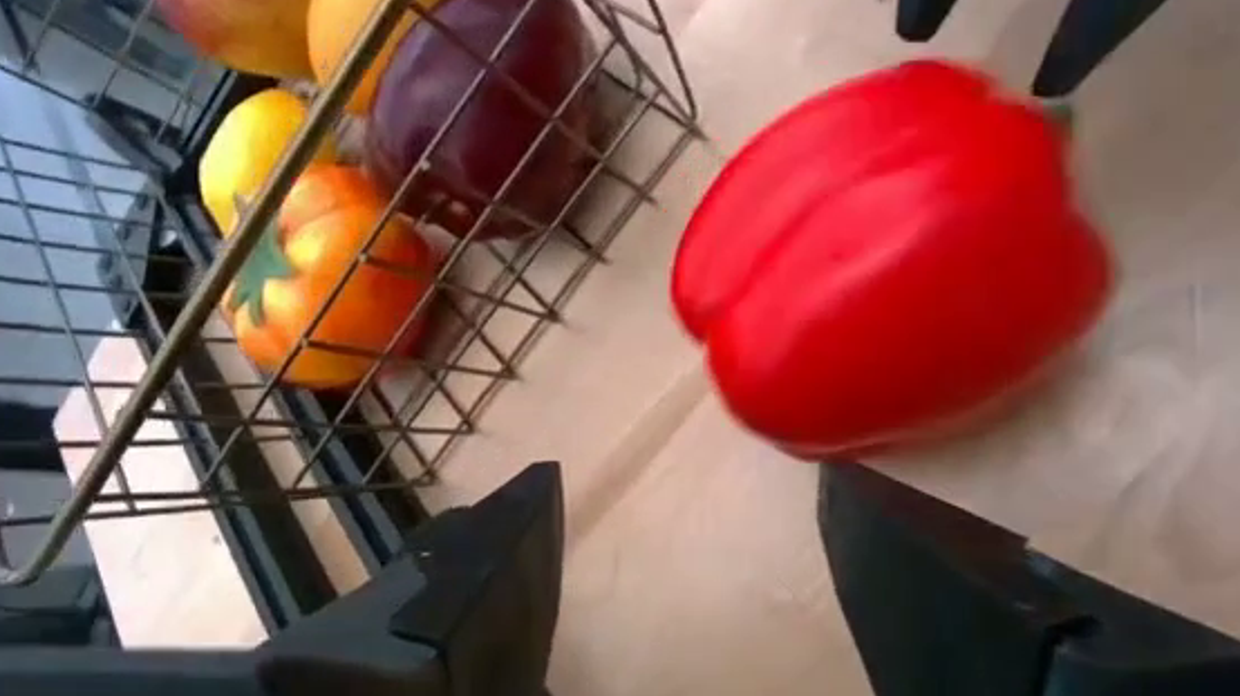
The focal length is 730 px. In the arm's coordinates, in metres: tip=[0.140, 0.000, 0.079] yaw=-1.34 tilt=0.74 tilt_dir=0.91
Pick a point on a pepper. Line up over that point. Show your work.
Pepper: pixel (894, 260)
Going straight down, the gripper lands at: (840, 509)
Error right in the picture ≈ 0.028 m
Error up in the picture ≈ 0.042 m
Picture right, in the arm's axes = (cos(yaw), sin(yaw)) = (cos(-1.34), sin(-1.34)) = (0.229, -0.973)
Picture up, in the arm's axes = (-sin(yaw), cos(yaw)) = (0.973, 0.229)
Move = error right × picture right + error up × picture up = 0.028 × (0.229, -0.973) + 0.042 × (0.973, 0.229) = (0.047, -0.018) m
Goal = tip + move = (0.140, 0.000) + (0.047, -0.018) = (0.187, -0.018) m
Distance to move = √(0.047² + (-0.018)²) = 0.050 m
Already lined up (within 0.02 m)? 0.050 ≥ 0.02, so no
